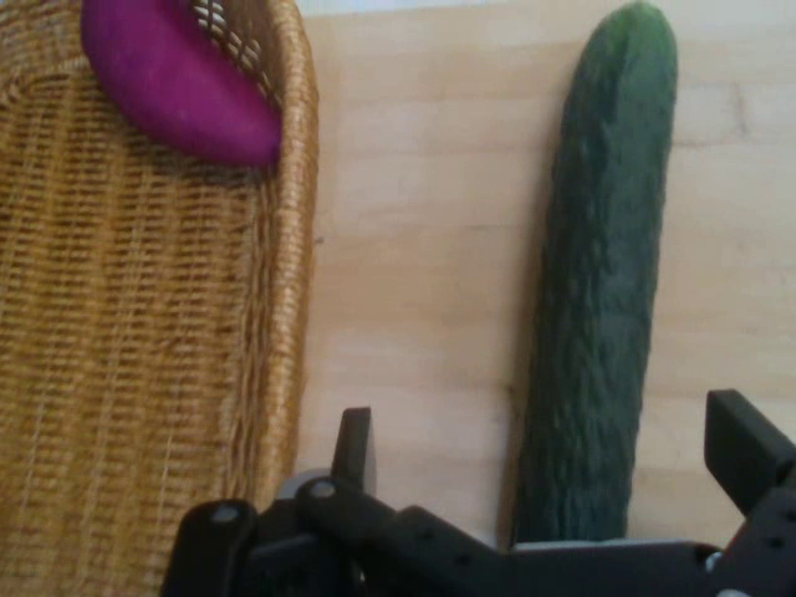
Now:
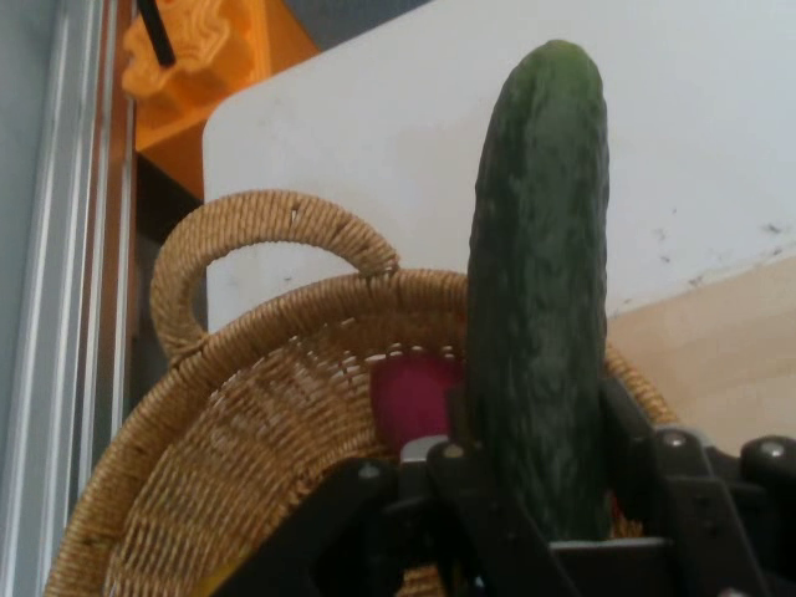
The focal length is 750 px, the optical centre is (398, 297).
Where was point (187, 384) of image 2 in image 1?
out of view
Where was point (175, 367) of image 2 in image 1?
out of view
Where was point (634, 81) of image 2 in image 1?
out of view
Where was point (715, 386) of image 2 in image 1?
[410, 96]
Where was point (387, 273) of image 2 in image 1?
out of view
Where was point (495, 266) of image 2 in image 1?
moved
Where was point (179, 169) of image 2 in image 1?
out of view
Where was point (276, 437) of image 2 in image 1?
out of view
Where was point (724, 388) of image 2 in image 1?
[416, 100]
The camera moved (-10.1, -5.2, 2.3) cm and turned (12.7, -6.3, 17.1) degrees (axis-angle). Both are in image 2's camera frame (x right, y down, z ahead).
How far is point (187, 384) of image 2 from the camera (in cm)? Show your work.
Match in image 1: out of view, so can't triangulate
Estimated depth ≈ 32.1 cm
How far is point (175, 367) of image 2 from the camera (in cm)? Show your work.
Match in image 1: out of view, so can't triangulate
Estimated depth ≈ 31.7 cm
